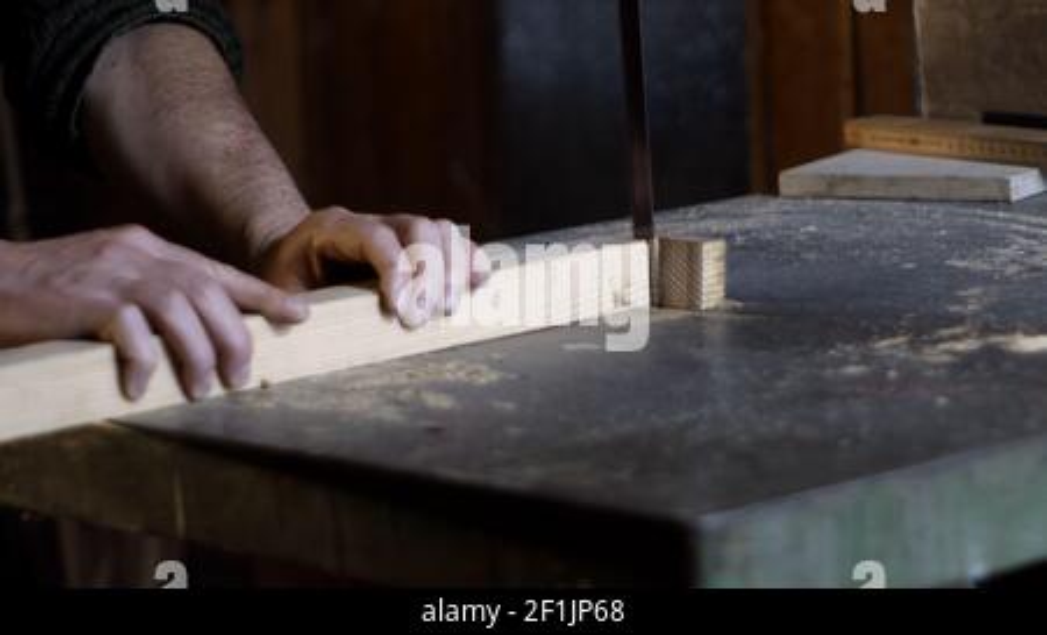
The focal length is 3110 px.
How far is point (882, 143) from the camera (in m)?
2.643
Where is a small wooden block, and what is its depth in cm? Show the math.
Location: (689, 273)
Edge pixels: (675, 238), (703, 310)
Size in pixels = sqrt((703 - 675)^2 + (310 - 238)^2) = 77 px
True size: about 5.0 cm
Distance from the camera = focal length * true size / size in pixels = 3110 * 5.0 / 77 = 201.9 cm
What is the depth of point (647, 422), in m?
1.714
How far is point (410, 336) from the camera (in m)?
1.921
